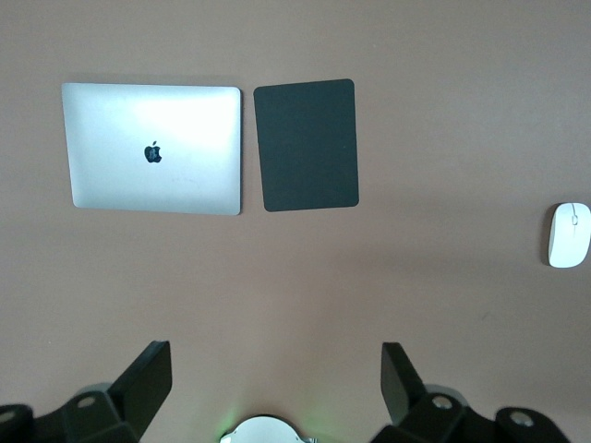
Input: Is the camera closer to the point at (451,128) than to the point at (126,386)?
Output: No
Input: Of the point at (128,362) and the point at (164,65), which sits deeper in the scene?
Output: The point at (128,362)
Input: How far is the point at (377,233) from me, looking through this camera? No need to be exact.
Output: Roughly 62 centimetres
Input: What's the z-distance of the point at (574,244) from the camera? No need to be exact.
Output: Roughly 59 centimetres
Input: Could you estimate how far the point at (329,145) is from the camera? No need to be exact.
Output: Roughly 59 centimetres
